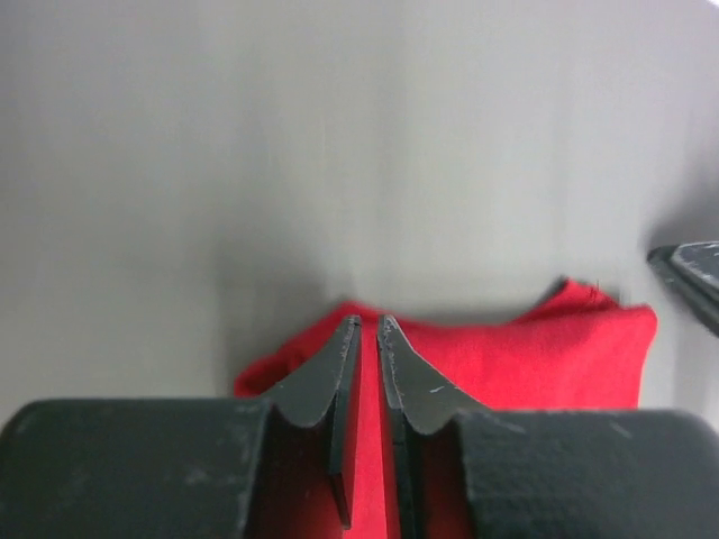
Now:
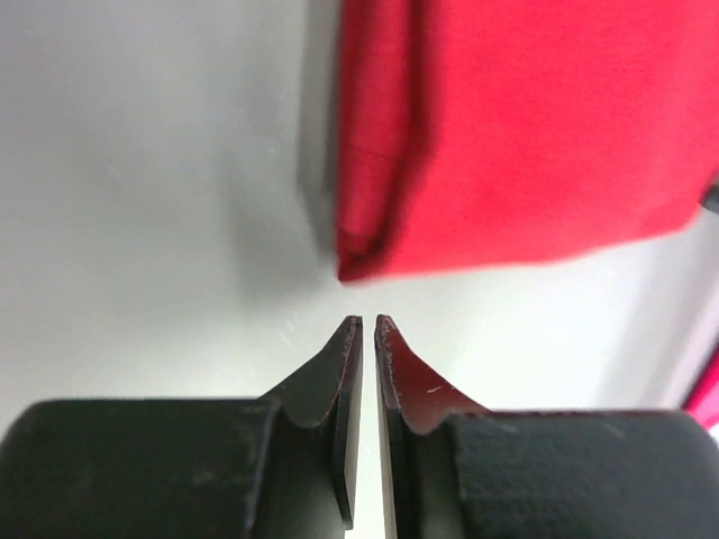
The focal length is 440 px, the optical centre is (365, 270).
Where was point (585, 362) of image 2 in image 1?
out of view
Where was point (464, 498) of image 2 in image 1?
on the gripper
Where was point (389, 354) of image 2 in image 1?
on the gripper
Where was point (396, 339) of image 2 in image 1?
on the gripper
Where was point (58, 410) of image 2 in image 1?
on the gripper
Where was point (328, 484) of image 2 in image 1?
on the gripper
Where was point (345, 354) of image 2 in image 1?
on the gripper
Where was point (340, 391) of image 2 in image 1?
on the gripper
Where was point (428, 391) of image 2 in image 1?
on the gripper
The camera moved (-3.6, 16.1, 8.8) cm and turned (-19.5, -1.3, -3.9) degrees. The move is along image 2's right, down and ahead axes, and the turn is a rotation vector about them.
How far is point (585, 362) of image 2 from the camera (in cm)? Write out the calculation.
In image 1: out of view, so can't triangulate
Estimated depth ≈ 30.4 cm
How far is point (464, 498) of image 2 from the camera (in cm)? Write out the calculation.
In image 1: it moves with the camera, so can't triangulate
Estimated depth ≈ 3.2 cm
